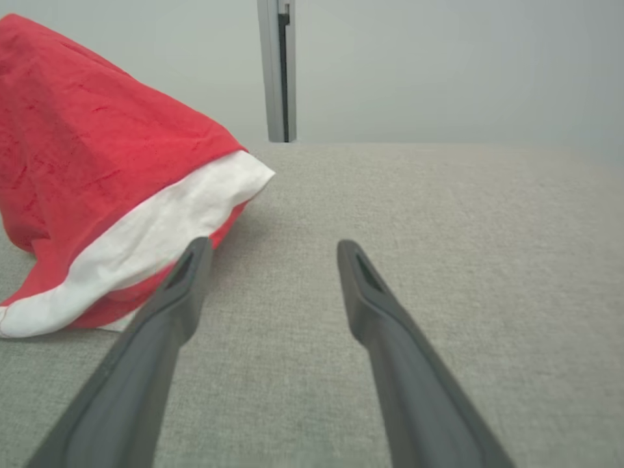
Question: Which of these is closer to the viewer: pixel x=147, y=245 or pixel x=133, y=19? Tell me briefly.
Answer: Pretty sure it's pixel x=147, y=245.

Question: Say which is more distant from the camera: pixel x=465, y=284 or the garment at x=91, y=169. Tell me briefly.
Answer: I think pixel x=465, y=284.

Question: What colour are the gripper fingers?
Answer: Dark grey

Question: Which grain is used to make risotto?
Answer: Rice, often arborio

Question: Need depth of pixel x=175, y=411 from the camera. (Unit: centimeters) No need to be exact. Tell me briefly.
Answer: Maybe 15 cm.

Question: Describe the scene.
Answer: A crumpled red and white cloth lies at the left on a grey, fabric-like surface. Two dark gripper fingers reach in from the bottom, and the rest of the surface is mostly empty. A pale wall with a vertical metallic strip is behind it.

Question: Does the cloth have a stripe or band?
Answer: Yes, a broad white band runs near the edge of the red cloth.

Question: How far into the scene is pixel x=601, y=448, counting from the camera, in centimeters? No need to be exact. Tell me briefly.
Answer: Looks like 14 cm.

